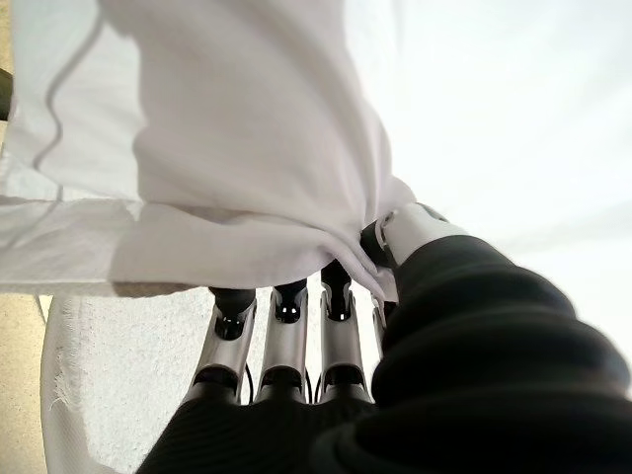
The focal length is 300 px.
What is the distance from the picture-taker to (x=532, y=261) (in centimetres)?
15.5

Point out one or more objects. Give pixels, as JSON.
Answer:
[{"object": "white cloth", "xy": [247, 178]}]
